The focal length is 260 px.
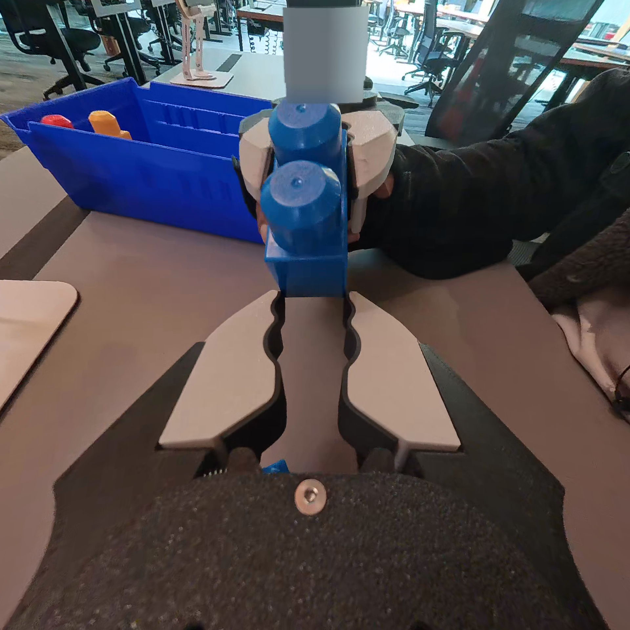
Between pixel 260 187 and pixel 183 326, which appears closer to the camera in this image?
pixel 260 187

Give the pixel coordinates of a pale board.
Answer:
(31, 324)

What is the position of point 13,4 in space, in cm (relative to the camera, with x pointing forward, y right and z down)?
(194.4, -221.7, -228.7)

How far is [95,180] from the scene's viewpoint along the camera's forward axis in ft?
1.009

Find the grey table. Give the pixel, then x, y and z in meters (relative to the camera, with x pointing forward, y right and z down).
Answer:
[153, 306], at (0.263, -0.161, -0.008)

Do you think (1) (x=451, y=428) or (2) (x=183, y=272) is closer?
(1) (x=451, y=428)

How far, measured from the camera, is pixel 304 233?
8.8 centimetres

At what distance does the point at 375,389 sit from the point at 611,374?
1.010ft

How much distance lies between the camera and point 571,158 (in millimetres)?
278

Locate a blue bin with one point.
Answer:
(136, 177)

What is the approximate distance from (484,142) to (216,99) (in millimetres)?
376

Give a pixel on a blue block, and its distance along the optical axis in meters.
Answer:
(306, 218), 0.084 meters

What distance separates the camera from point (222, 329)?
0.098 meters

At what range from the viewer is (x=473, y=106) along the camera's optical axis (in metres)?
0.921

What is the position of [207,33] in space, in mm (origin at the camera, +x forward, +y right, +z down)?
(4927, -1997, -5251)

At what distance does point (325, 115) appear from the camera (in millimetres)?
94

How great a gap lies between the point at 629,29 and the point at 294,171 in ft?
21.418

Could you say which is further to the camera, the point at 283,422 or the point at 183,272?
the point at 183,272

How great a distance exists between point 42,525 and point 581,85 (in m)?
4.952

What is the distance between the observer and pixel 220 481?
51mm

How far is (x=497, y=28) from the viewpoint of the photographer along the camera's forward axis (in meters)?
0.878
